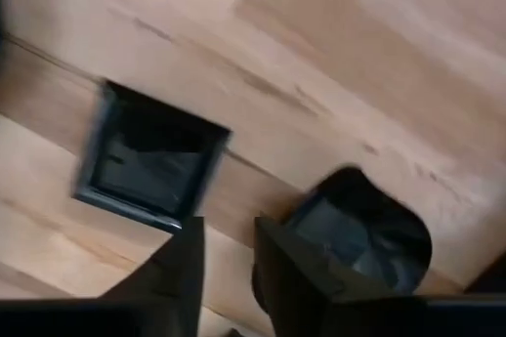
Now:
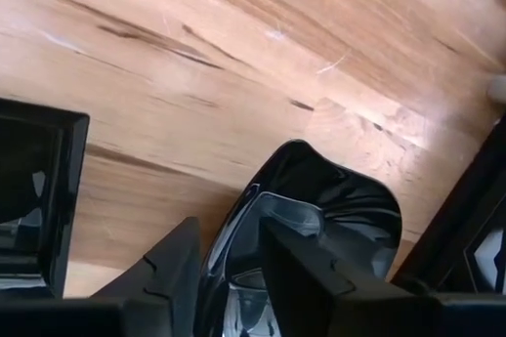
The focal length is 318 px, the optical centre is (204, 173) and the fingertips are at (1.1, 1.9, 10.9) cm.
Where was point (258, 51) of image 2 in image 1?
[343, 108]
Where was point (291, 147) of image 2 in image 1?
[348, 171]
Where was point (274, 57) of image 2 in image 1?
[353, 113]
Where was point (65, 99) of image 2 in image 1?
[221, 119]
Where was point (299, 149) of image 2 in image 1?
[354, 174]
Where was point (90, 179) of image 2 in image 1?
[221, 169]
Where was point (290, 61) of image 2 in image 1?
[365, 118]
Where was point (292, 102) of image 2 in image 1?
[362, 145]
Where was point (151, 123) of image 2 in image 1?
[265, 141]
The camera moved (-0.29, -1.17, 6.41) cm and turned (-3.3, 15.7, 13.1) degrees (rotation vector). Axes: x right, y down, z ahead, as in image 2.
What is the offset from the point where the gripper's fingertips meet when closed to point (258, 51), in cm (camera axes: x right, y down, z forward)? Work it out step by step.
Same point in image 1: (343, 108)
Lens distortion: small
Without the rotation = (343, 108) rotated by (3.3, -15.7, -13.1) degrees = (231, 75)
Parallax in x = 231 - 258 = -27 px
Pixels from centre = 231 - 204 = 27 px
Depth = (focal length * move right - pixels from centre * move ahead) / parallax = (318 * (-0.29) - 27 * 6.41) / (-27) = (-92.22 - 173.07) / (-27) = -265.29 / (-27) = 9.8 cm
Right of the camera = (x - centre x) * depth / focal length = (258 - 204) * 9.8 / 318 = 1.7 cm
Down from the camera = (y - centre y) * depth / focal length = (51 - 173) * 9.8 / 318 = -3.8 cm
From the fingertips = (right, down, depth) - fingertips = (1.7, -3.8, 9.8) - (1.1, 1.9, 10.9) = (0.6, -5.7, -1.1) cm
Between the fingers? no
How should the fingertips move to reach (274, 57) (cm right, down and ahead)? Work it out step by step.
Same point in image 1: (353, 113)
Lens distortion: small
Without the rotation = (353, 113) rotated by (3.3, -15.7, -13.1) degrees = (241, 78)
Parallax in x = 241 - 274 = -33 px
Pixels from centre = 241 - 204 = 37 px
Depth = (focal length * move right - pixels from centre * move ahead) / parallax = (318 * (-0.29) - 37 * 6.41) / (-33) = (-92.22 - 237.17) / (-33) = -329.39 / (-33) = 10.0 cm
Right of the camera = (x - centre x) * depth / focal length = (274 - 204) * 10.0 / 318 = 2.2 cm
Down from the camera = (y - centre y) * depth / focal length = (57 - 173) * 10.0 / 318 = -3.6 cm
From the fingertips = (right, down, depth) - fingertips = (2.2, -3.6, 10.0) - (1.1, 1.9, 10.9) = (1.1, -5.5, -0.9) cm
Between the fingers? no
